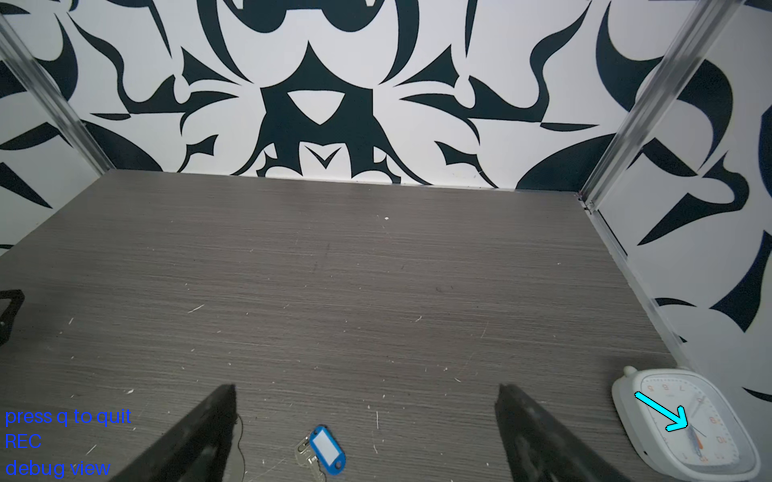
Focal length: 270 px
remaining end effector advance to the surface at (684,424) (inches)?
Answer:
4.1 inches
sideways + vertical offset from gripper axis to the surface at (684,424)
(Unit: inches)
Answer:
right by 12.8 inches, down by 7.4 inches
